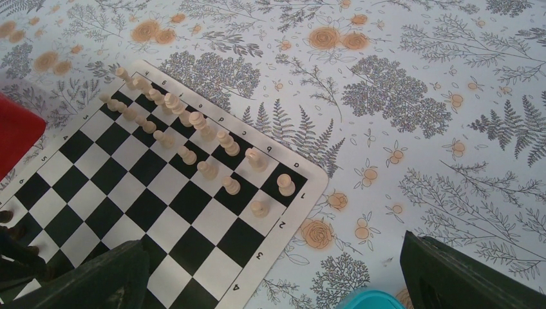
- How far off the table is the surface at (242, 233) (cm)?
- It's 0.0 cm up.
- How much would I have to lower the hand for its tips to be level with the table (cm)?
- The tips are 18.5 cm up.
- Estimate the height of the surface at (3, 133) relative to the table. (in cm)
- It's 3.7 cm up.
